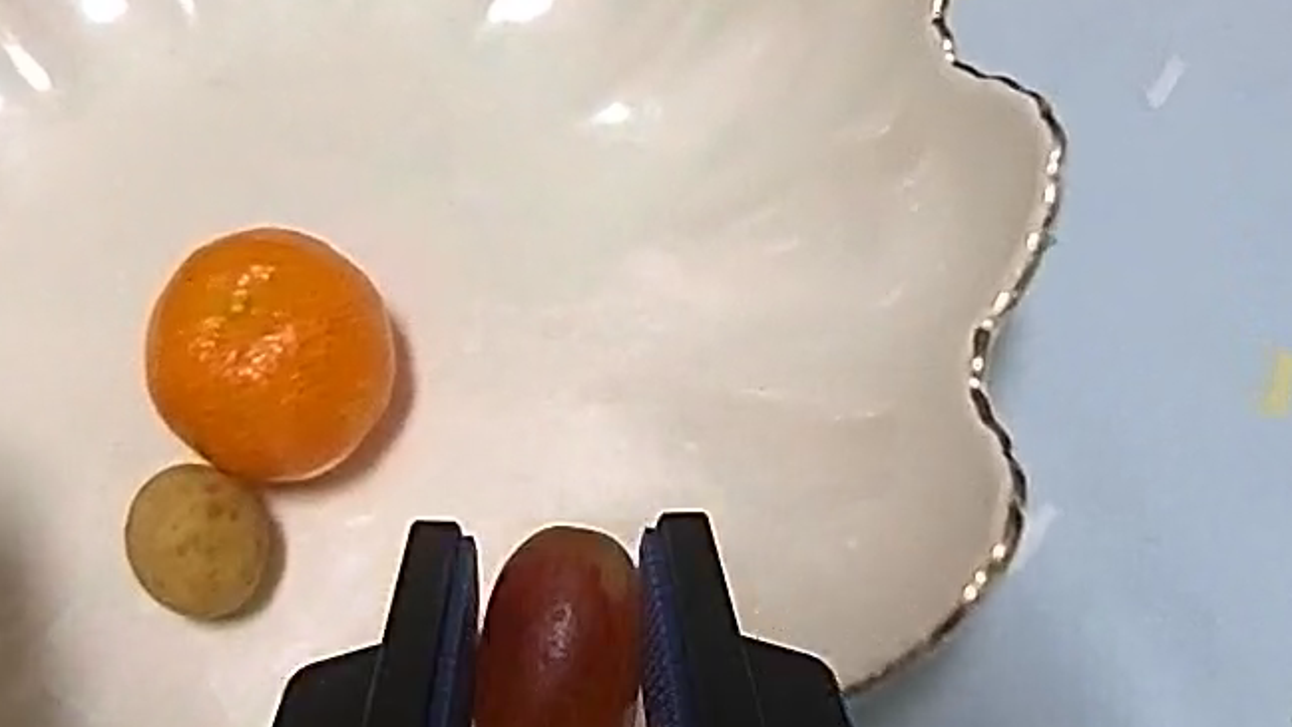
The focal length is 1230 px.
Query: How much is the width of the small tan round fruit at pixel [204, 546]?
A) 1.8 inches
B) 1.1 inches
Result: B)
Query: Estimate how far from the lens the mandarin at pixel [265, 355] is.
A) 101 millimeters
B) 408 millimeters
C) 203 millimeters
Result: C)
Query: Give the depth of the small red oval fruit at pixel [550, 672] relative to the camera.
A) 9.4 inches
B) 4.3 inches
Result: B)
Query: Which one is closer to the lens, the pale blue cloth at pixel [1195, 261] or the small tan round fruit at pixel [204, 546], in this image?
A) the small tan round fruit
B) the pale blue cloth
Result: A)
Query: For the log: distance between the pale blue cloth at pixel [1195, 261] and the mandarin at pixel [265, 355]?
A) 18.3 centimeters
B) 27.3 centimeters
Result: A)
